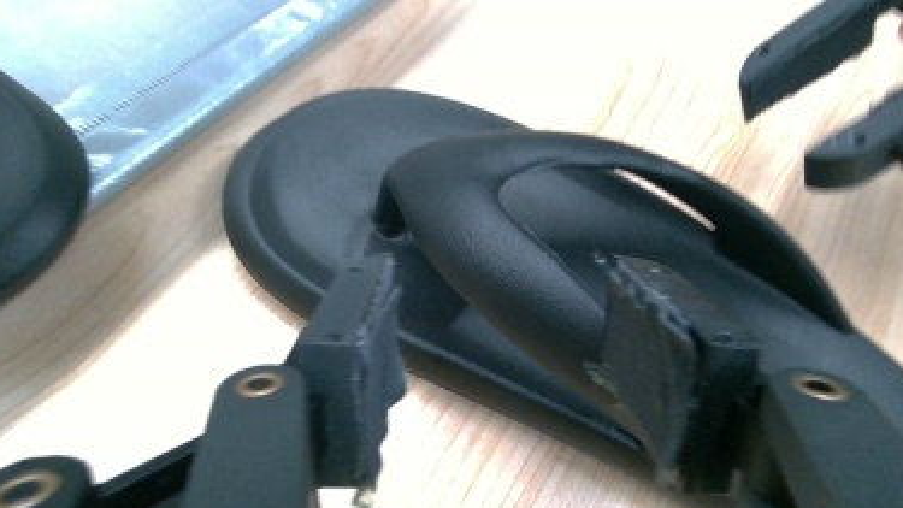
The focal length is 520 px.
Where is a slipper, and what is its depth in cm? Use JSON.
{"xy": [417, 196], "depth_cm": 14.5}
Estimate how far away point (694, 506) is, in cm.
18.0
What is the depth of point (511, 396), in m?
0.171
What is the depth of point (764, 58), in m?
0.166
